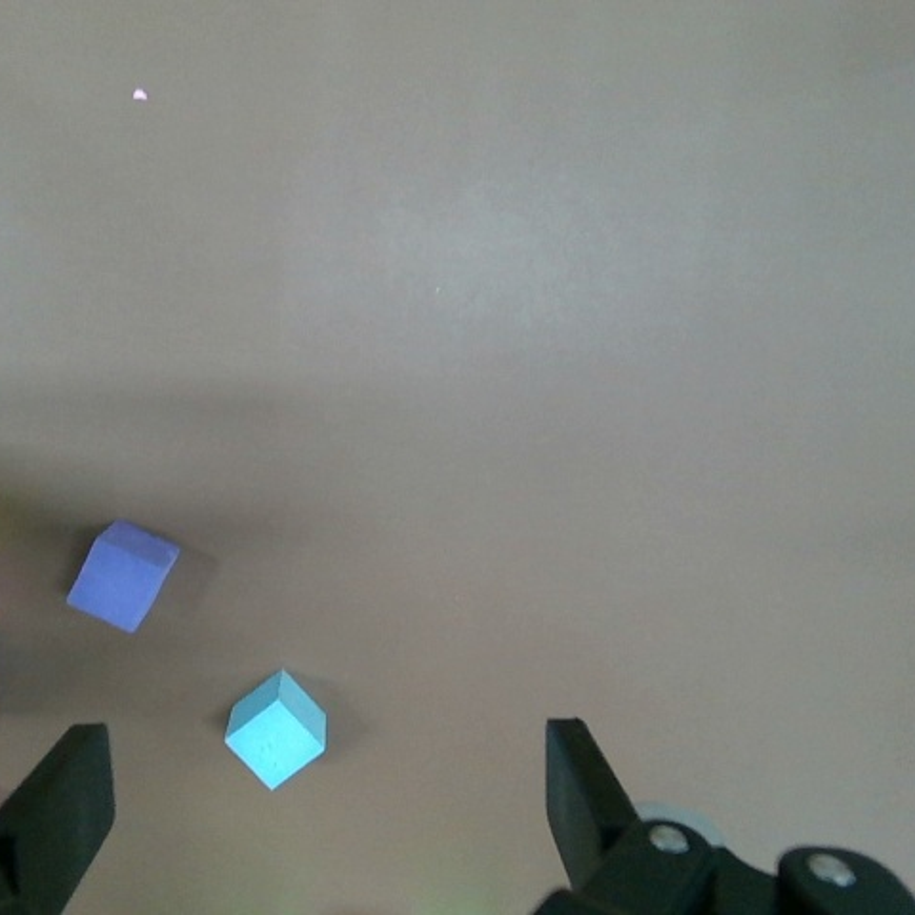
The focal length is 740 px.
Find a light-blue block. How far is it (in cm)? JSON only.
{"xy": [275, 725], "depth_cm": 60.6}
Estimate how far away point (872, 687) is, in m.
0.68
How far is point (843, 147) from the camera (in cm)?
58.9
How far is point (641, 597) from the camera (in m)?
0.66
